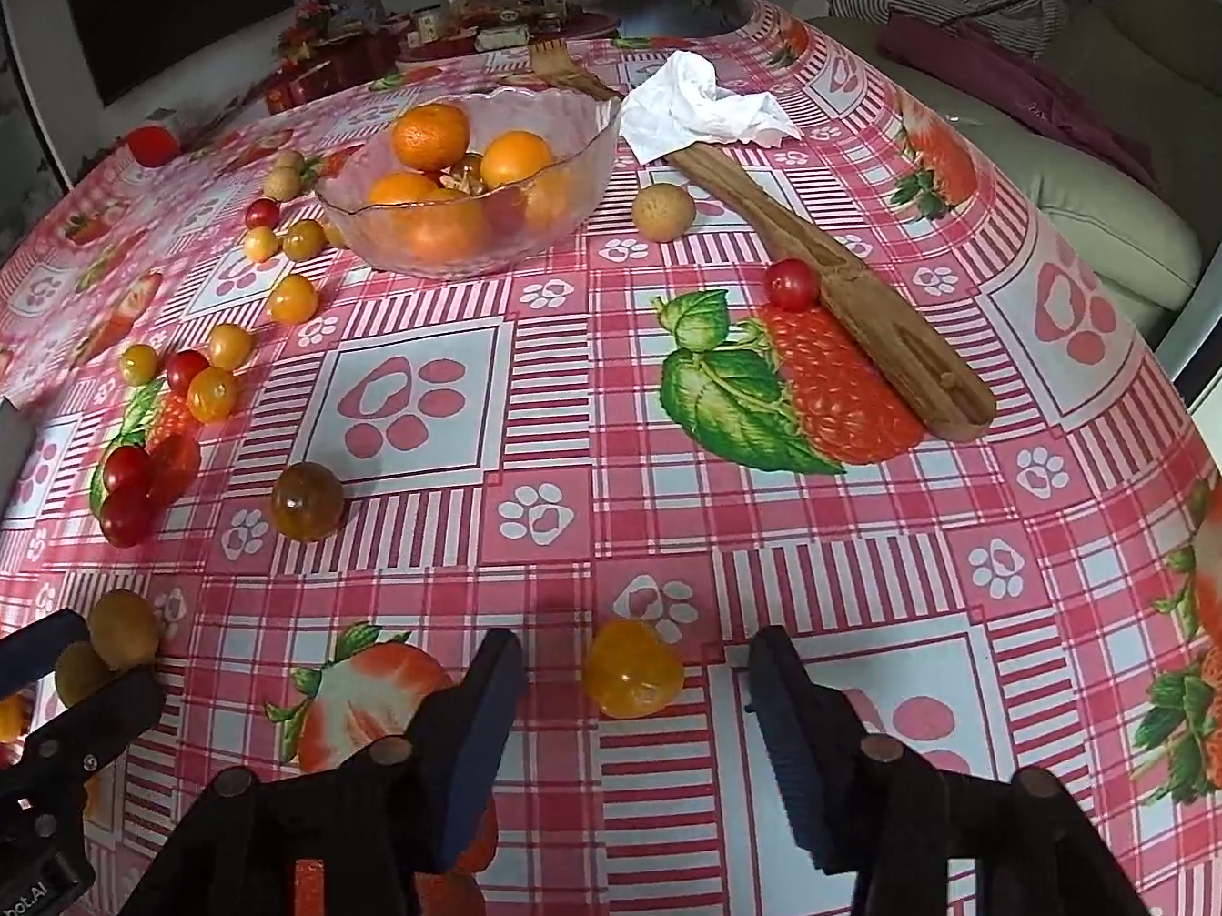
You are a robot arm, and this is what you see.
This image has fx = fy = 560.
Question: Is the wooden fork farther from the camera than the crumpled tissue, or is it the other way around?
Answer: The crumpled tissue.

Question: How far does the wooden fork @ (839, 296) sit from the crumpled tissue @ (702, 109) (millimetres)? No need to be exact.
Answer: 146 mm.

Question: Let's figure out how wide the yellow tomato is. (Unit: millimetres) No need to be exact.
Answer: 21 mm.

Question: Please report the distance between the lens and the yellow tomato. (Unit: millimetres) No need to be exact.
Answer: 111 mm.

